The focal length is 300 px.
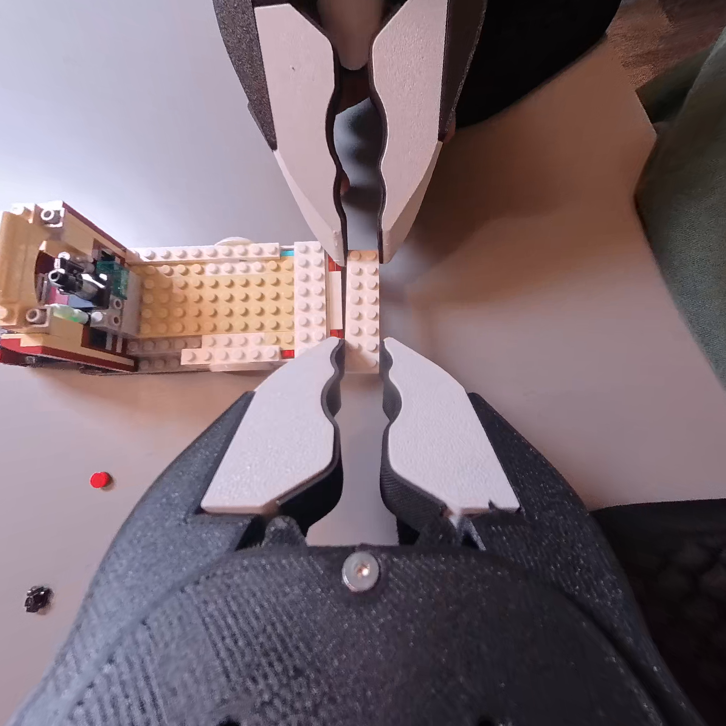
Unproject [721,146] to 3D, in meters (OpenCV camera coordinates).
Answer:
(0.182, -0.110, 0.154)

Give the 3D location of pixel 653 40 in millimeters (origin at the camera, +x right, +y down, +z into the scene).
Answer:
(1142, -1266, 1196)

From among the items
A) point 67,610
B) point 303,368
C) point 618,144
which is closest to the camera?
point 303,368

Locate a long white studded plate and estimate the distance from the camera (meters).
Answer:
[363,310], 0.148 meters

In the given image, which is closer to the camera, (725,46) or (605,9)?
(725,46)

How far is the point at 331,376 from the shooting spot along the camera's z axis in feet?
0.334

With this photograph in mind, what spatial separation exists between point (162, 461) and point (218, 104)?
0.752 ft

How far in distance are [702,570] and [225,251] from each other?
0.274 m

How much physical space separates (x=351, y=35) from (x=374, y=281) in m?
0.099

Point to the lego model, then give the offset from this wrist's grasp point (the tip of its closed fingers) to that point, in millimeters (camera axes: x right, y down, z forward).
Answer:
(216,302), offset (-77, -23, 15)

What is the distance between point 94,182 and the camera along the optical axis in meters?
0.192

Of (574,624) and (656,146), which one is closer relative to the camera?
(574,624)

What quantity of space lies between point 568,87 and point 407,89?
17.5cm

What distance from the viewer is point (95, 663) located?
43 millimetres

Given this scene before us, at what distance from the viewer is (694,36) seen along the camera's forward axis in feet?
3.938

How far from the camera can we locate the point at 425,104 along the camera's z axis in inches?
4.67

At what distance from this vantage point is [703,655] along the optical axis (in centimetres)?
13.3

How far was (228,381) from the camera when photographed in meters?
0.172

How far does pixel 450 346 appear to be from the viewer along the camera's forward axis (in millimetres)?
177
